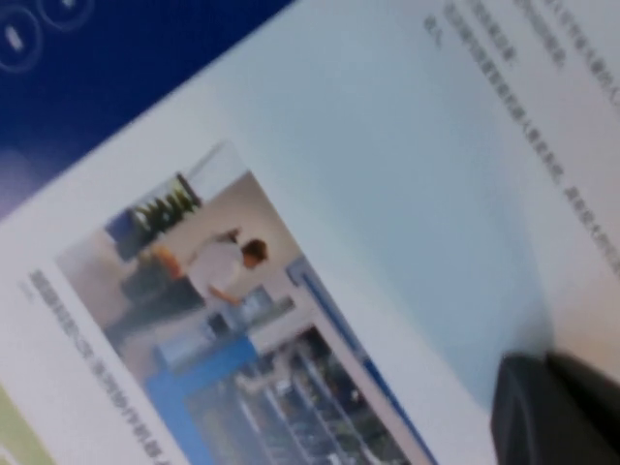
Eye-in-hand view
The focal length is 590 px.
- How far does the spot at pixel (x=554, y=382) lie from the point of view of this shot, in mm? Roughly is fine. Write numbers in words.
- One hundred two millimetres.
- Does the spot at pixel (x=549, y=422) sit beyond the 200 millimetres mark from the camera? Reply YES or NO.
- NO.
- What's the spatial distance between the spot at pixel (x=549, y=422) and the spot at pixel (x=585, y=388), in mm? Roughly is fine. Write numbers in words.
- Fifteen millimetres.
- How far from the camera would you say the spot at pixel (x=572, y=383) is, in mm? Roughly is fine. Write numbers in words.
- One hundred three millimetres.
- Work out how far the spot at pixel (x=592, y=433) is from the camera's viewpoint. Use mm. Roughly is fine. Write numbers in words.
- Eighty-seven millimetres.
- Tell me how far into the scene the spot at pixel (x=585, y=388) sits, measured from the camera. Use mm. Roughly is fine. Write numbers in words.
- One hundred millimetres.
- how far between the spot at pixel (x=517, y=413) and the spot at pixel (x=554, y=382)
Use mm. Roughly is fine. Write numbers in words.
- Eight millimetres.
